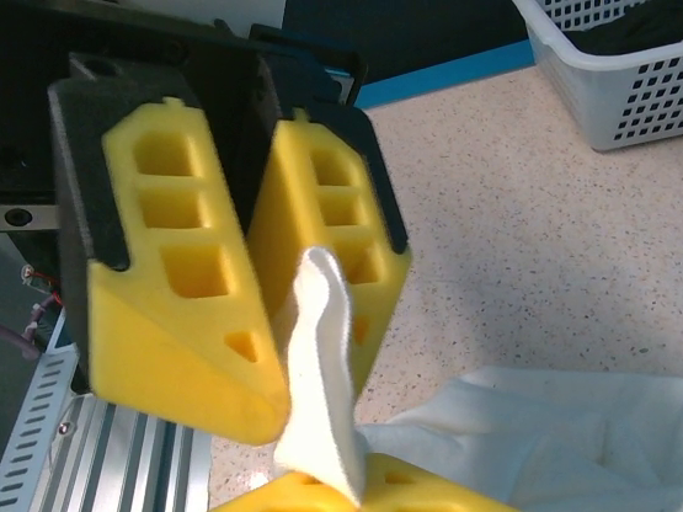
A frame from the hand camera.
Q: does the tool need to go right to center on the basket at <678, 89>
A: Yes.
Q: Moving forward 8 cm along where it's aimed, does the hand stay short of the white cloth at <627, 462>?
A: Yes.
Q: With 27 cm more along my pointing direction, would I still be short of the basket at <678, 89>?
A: Yes.
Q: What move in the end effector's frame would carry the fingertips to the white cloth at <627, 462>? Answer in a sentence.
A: Go 13.8 cm to the right, 11.0 cm down and 11.5 cm forward.
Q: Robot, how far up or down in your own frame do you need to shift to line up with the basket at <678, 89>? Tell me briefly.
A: Nudge it 5.6 cm up.
